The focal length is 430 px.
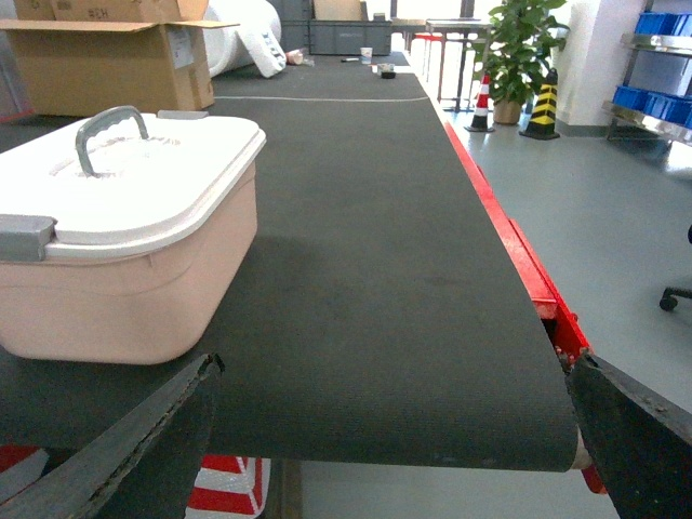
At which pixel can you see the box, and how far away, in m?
(129, 292), 0.336 m

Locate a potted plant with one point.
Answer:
[518, 49]

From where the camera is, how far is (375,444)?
377 mm

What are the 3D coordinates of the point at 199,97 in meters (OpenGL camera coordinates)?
(-0.490, 0.543, -1.371)

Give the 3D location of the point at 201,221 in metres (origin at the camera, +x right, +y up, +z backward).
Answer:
(-0.123, 0.039, -0.351)

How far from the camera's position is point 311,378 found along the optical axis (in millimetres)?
402

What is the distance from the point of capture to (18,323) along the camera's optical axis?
1.194 ft

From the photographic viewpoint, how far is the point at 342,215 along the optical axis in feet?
2.302

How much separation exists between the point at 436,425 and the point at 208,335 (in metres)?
0.241

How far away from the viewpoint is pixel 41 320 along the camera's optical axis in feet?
1.181

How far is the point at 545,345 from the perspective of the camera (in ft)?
1.425

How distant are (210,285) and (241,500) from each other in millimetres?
715

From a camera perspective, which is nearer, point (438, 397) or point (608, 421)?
point (608, 421)

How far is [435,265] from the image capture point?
1.862ft

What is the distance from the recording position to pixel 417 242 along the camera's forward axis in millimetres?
623

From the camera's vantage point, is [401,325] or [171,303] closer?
[171,303]

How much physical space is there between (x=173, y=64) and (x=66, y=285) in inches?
42.56

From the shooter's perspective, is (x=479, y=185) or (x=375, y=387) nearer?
(x=375, y=387)

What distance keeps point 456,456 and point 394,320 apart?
148mm
